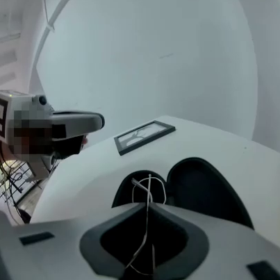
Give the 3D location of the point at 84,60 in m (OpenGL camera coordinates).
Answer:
(-0.478, 0.688, -0.744)

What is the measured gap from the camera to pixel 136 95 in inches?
27.00

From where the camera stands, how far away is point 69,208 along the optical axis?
182mm

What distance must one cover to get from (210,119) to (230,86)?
0.201m

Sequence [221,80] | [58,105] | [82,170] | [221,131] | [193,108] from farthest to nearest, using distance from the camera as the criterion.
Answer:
[58,105] → [193,108] → [221,80] → [82,170] → [221,131]

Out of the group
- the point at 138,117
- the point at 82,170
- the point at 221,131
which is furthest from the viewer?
the point at 138,117

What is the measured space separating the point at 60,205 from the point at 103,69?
2.821 ft

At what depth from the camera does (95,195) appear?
0.660 feet

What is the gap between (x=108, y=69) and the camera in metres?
0.691

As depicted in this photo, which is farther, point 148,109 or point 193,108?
point 148,109

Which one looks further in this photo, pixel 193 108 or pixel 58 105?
pixel 58 105

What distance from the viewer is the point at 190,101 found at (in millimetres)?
532

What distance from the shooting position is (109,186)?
21.3cm

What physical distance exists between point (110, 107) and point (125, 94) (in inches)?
7.86

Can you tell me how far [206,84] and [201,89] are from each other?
35mm

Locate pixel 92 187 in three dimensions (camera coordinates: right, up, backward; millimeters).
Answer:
(-116, -112, -227)

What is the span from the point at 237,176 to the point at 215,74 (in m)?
0.508

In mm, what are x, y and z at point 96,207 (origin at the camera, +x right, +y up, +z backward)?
(-85, -128, -170)

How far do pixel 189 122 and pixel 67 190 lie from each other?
0.466 meters

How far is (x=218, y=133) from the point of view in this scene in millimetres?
248

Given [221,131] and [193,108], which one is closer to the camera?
[221,131]

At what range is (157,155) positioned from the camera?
25.3 centimetres

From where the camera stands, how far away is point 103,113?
91.9cm
